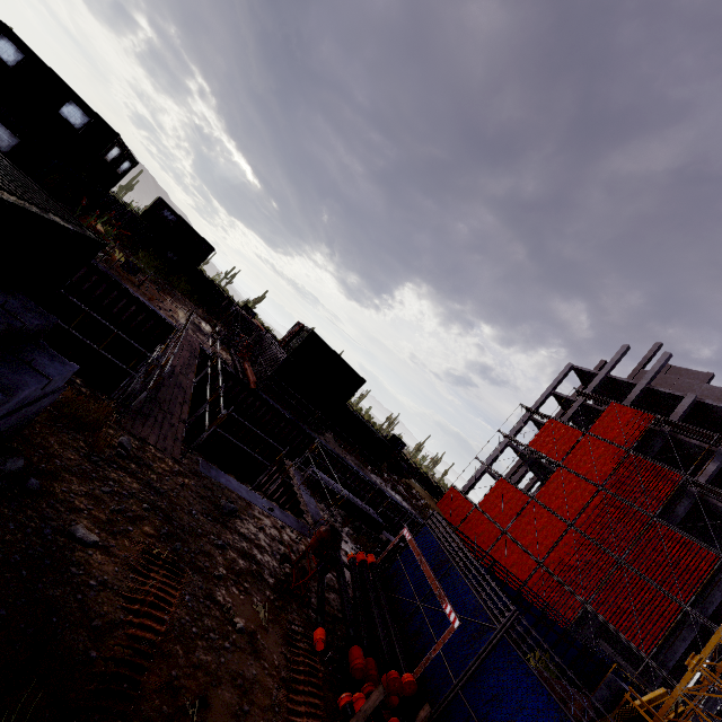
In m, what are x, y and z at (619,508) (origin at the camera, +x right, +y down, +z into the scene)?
(20.16, 11.46, 28.11)

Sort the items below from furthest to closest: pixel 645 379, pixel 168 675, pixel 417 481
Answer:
pixel 417 481, pixel 645 379, pixel 168 675

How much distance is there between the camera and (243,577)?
20.2 feet

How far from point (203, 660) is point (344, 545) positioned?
719cm

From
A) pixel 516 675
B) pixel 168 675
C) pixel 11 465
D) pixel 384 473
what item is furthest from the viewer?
pixel 384 473

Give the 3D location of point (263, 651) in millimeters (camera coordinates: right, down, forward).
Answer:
(-1383, 4118, 5117)

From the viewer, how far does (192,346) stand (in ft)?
58.3

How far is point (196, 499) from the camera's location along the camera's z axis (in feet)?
23.0

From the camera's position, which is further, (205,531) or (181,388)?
(181,388)

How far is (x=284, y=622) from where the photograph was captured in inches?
234

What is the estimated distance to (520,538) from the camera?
103ft

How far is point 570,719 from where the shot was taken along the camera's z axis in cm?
473

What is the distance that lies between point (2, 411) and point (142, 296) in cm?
1727

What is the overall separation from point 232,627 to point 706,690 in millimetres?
20242

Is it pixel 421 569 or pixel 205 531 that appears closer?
pixel 205 531

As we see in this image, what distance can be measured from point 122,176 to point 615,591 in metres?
43.1

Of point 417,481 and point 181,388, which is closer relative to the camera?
point 181,388

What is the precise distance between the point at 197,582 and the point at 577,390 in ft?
135

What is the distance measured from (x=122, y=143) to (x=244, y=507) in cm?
1935

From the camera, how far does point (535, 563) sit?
2948 cm

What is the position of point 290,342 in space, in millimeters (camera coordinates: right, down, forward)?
(-5609, -1481, 28719)

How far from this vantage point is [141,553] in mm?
4922

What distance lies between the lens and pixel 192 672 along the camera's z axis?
408 centimetres
